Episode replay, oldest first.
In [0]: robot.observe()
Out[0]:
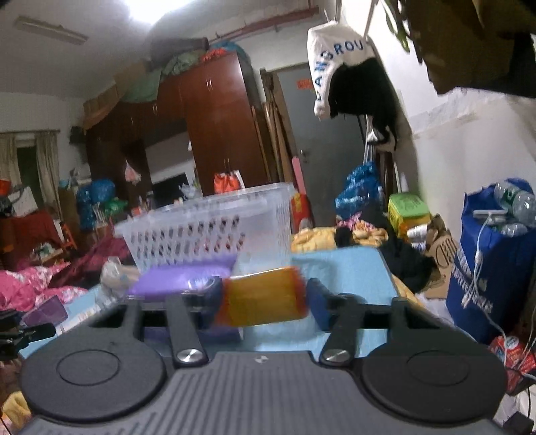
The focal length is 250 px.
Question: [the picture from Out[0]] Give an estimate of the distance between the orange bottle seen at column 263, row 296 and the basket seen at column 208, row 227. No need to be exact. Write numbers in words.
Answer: seven inches

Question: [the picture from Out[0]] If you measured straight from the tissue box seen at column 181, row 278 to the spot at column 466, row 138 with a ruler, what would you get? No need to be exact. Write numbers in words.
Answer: thirty-two inches

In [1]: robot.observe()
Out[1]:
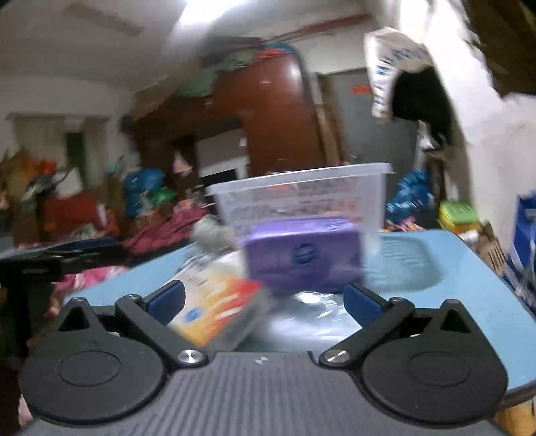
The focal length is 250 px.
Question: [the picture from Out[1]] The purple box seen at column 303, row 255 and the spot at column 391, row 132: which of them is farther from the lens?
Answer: the spot at column 391, row 132

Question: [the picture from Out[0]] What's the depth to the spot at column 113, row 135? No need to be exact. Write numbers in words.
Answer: one hundred eleven inches

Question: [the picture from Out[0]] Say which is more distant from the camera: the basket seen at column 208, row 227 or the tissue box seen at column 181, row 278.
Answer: the basket

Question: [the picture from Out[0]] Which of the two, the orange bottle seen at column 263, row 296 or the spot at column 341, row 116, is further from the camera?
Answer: the spot at column 341, row 116

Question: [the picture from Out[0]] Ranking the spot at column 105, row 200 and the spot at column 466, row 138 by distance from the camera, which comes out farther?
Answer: the spot at column 105, row 200

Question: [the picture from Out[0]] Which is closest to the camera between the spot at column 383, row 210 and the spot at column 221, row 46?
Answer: the spot at column 383, row 210

